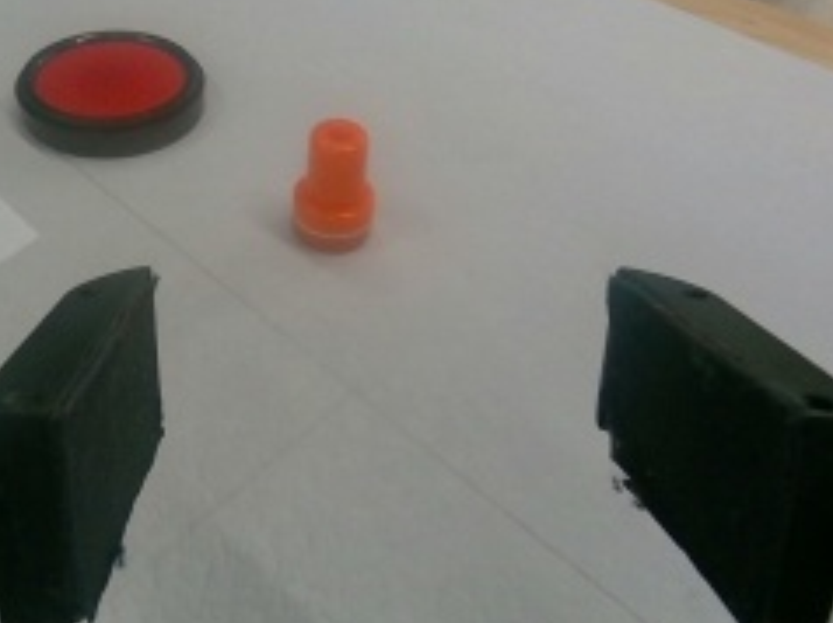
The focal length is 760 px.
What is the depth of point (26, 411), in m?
0.067
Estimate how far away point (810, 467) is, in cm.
6.7
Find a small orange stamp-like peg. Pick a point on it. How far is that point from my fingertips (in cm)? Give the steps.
Where the fingertips would meet: pixel (373, 323), depth ≈ 11.2 cm
Small orange stamp-like peg: pixel (334, 183), depth ≈ 23.0 cm
Forward = object depth - fingertip depth = 23.0 - 11.2 = 11.8 cm
Right of the fingertips ≈ -0.3 cm
Down from the fingertips ≈ -3.5 cm
Straight-line distance = sqrt(forward^2 + right^2 + down^2) = sqrt(11.8^2 + (-0.3)^2 + (-3.5)^2) = 12.3 cm
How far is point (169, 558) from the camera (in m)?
0.173
